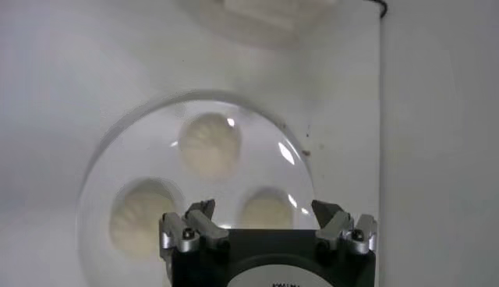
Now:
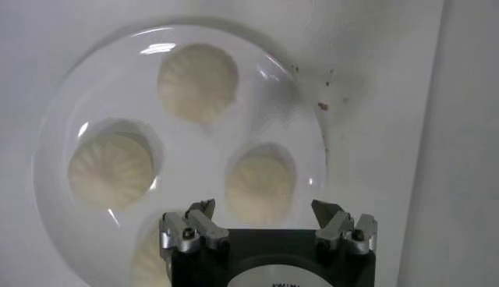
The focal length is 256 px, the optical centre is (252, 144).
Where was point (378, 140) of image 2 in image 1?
[349, 175]
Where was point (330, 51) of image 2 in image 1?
[307, 111]
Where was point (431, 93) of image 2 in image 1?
[382, 136]
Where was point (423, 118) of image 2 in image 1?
[379, 155]
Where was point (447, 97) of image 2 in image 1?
[393, 139]
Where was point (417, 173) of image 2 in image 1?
[380, 198]
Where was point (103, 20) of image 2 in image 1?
[133, 98]
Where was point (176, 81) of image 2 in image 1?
[195, 143]
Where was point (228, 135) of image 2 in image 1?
[237, 182]
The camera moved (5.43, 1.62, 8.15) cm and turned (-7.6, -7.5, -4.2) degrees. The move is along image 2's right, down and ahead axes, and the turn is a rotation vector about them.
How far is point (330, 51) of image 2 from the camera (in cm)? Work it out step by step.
Match in image 1: (307, 111)
Lens distortion: small
Corrected for the turn = (307, 111) rotated by (7.6, 7.5, 4.2) degrees = (349, 79)
Disparity in y = 79 - 51 = 28 px
Pixels from centre = 79 - 144 = -65 px
Depth = (focal length * move down - pixels from centre * move ahead) / disparity = (256 * 1.62 - (-65) * 8.15) / 28 = (414.72 - (-529.75)) / 28 = 944.47 / 28 = 33.7 cm
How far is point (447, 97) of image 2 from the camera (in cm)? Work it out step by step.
Match in image 1: (393, 139)
Lens distortion: small
Corrected for the turn = (393, 139) rotated by (7.6, 7.5, 4.2) degrees = (443, 116)
Disparity in y = 116 - 97 = 19 px
Pixels from centre = 116 - 144 = -28 px
Depth = (focal length * move down - pixels from centre * move ahead) / disparity = (256 * 1.62 - (-28) * 8.15) / 19 = (414.72 - (-228.2)) / 19 = 642.92 / 19 = 33.8 cm
